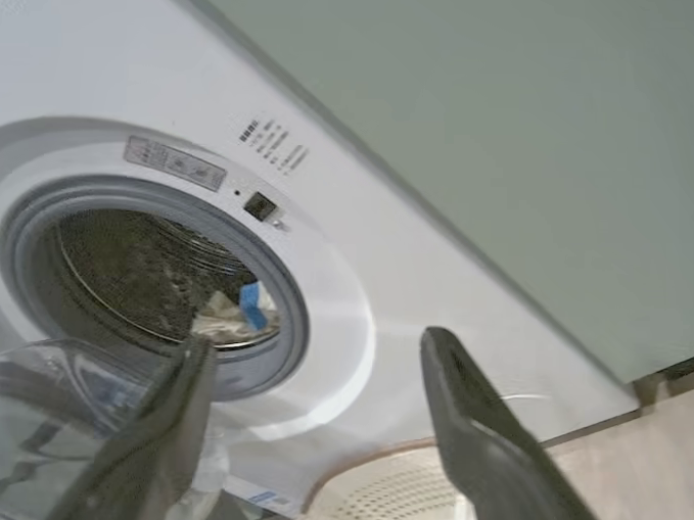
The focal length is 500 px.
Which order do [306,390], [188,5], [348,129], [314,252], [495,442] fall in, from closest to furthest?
[495,442] → [188,5] → [348,129] → [314,252] → [306,390]

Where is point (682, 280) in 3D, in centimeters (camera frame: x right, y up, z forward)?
(28.1, -1.8, 42.6)

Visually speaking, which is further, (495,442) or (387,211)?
(387,211)

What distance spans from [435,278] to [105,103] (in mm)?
296

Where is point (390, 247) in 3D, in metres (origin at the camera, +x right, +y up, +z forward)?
(0.036, 0.009, 0.423)

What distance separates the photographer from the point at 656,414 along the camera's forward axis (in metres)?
0.562

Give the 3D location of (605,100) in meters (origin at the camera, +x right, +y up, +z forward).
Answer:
(0.167, 0.103, 0.333)

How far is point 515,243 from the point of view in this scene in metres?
0.412

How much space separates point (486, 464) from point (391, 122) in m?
0.299

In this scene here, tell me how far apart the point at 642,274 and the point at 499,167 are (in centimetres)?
16.8

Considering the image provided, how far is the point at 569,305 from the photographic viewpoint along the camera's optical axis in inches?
17.79

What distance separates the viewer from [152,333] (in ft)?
2.178

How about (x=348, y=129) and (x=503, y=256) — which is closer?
(x=348, y=129)

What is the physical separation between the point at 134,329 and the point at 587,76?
0.585m

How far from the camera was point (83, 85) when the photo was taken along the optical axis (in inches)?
13.50

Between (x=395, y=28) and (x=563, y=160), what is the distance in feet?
0.498

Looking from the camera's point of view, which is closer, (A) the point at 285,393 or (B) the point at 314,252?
(B) the point at 314,252

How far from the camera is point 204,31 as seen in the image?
0.316 m

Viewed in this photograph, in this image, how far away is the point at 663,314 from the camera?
452 mm

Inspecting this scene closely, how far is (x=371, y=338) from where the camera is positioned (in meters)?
0.508

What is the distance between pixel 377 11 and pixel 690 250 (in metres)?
0.310

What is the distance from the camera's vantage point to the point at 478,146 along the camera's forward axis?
14.13 inches

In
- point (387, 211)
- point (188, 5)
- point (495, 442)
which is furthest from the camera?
point (387, 211)
